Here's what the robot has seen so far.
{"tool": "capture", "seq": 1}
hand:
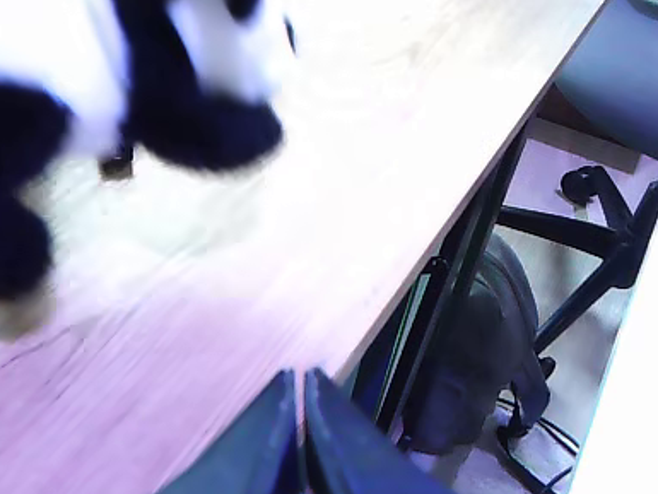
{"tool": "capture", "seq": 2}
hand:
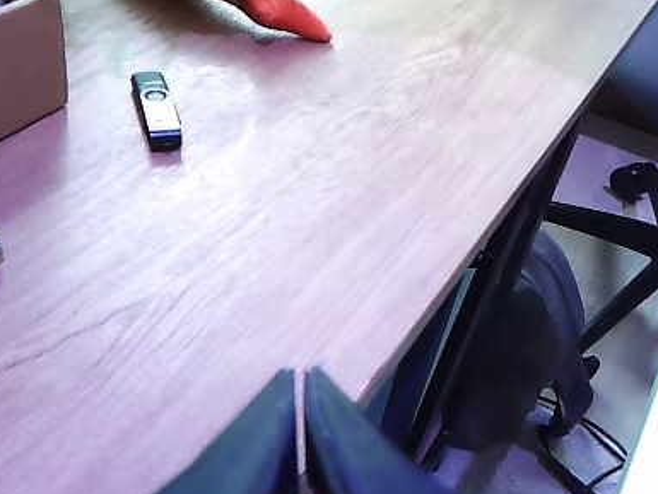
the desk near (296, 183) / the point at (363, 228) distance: 45 millimeters
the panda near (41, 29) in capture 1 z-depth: 263 millimeters
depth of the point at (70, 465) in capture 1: 270 millimeters
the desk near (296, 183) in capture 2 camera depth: 399 millimeters
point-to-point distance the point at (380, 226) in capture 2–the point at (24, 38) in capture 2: 197 millimeters
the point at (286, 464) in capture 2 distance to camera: 108 millimeters
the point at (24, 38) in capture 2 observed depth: 369 millimeters
